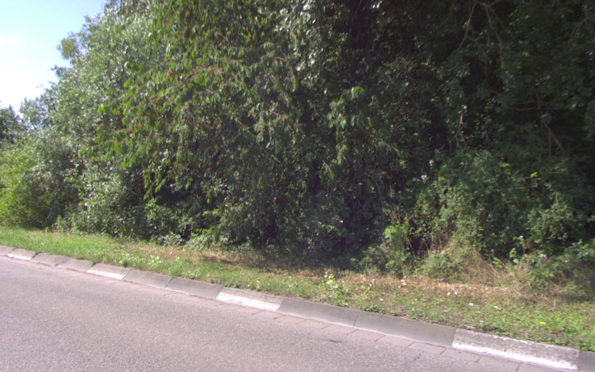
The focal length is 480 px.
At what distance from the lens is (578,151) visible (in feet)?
33.0

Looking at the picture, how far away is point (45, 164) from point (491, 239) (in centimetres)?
1291

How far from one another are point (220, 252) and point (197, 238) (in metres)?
1.48

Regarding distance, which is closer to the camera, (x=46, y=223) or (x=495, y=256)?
(x=495, y=256)

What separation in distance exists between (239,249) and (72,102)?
696 centimetres

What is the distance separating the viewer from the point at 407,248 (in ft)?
28.0

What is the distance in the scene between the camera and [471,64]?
929cm

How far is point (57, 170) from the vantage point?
47.1 feet

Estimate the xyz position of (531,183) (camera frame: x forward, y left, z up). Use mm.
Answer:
(9323, -4169, 51)

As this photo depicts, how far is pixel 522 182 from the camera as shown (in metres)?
9.00

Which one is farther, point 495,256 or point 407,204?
point 407,204

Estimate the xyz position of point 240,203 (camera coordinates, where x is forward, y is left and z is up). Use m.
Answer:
(11.94, 1.46, -0.43)

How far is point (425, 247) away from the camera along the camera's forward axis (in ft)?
32.5

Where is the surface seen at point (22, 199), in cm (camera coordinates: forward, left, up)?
(1492, 922, -45)

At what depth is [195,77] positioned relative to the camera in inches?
335

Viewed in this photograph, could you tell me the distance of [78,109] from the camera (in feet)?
44.3

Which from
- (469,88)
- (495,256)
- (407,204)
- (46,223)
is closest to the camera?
(495,256)

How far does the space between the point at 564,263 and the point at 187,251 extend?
24.1ft

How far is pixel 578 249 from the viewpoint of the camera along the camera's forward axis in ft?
25.7

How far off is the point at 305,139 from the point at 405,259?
2714 mm

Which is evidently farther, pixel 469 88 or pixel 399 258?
pixel 469 88

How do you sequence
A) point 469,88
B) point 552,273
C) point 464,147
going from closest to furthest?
point 552,273 < point 464,147 < point 469,88

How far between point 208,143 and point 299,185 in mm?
2223
